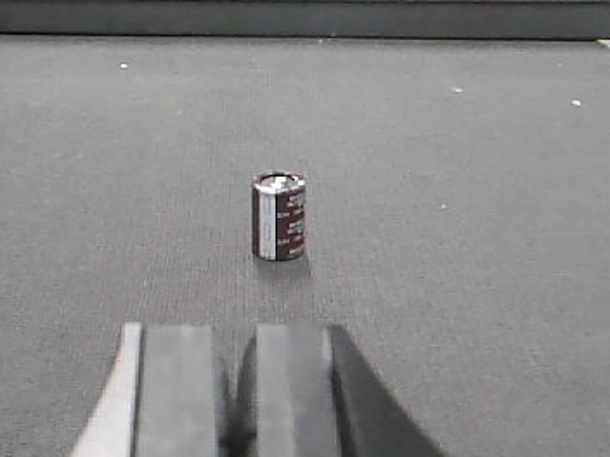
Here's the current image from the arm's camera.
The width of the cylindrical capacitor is 0.027m.
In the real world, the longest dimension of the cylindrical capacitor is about 0.048m.
